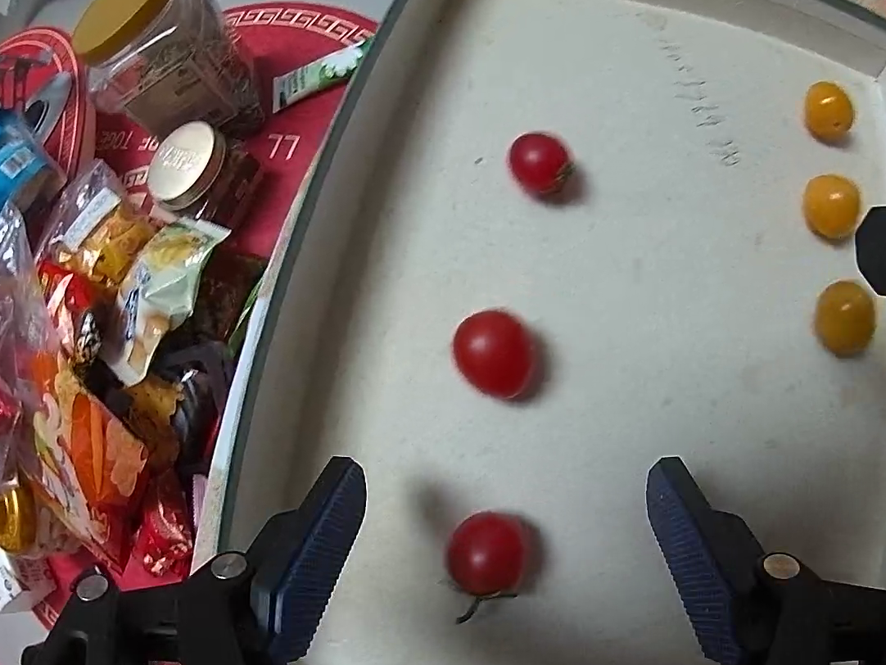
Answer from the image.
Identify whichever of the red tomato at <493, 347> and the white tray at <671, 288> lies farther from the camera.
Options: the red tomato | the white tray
the white tray
